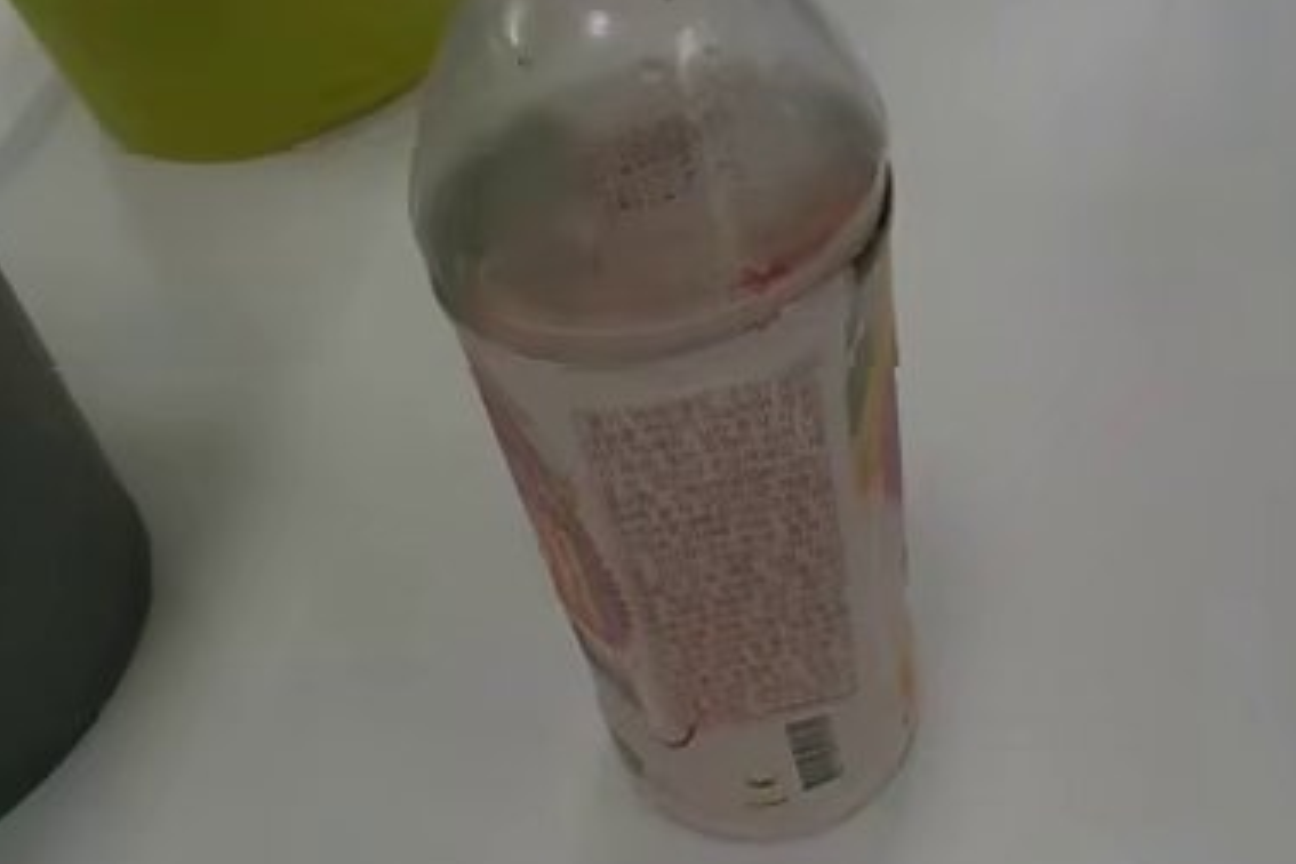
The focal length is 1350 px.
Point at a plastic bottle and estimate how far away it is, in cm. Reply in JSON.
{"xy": [680, 334], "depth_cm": 17.5}
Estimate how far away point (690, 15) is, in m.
0.159
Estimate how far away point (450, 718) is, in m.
0.321
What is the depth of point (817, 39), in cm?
17.2
